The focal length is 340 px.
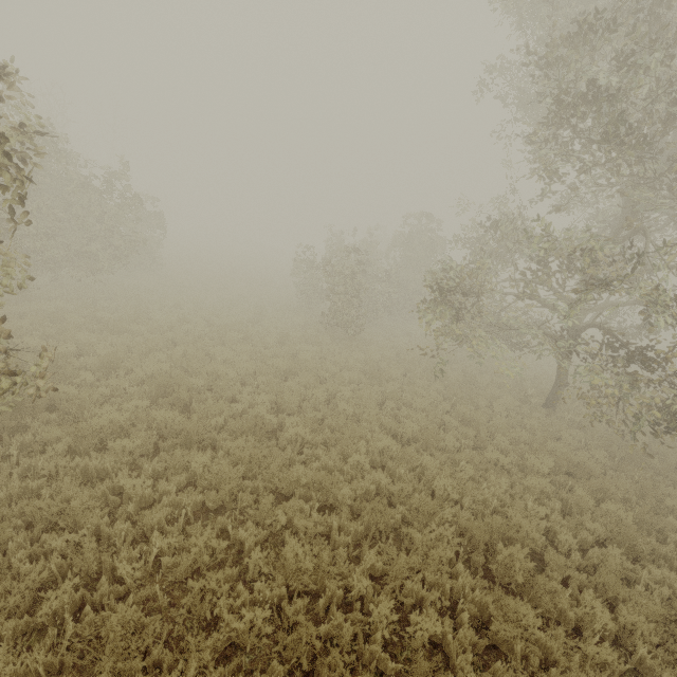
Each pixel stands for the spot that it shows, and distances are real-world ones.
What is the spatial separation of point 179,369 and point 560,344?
1110 cm

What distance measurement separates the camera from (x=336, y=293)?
1518 centimetres

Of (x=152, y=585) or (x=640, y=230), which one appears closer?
(x=152, y=585)

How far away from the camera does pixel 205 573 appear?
460 cm

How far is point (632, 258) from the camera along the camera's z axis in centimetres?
692

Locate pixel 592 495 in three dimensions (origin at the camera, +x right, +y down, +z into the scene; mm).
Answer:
(6318, 3901, 8406)

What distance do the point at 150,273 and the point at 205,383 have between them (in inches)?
636

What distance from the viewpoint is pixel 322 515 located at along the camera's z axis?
640cm

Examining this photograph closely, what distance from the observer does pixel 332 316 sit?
16.3 m

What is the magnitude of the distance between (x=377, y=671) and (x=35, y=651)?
382 cm

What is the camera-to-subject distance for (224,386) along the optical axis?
9484 mm

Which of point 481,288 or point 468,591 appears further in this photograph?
point 481,288

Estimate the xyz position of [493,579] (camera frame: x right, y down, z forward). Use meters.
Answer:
(2.68, 4.15, 5.84)

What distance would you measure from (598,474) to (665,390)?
8.84 feet

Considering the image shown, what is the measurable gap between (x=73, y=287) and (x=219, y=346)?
843 cm

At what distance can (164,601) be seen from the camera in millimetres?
4402

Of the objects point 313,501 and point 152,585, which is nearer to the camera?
point 152,585

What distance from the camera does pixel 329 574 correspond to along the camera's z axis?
4.93m

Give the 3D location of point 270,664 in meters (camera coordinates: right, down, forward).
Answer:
(-0.82, 3.93, 4.07)

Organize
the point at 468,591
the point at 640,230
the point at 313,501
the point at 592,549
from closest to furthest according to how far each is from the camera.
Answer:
the point at 468,591
the point at 313,501
the point at 592,549
the point at 640,230

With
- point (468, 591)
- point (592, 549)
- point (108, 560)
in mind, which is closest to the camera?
point (108, 560)

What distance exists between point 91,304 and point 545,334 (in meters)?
17.2

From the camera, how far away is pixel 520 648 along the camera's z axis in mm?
4621
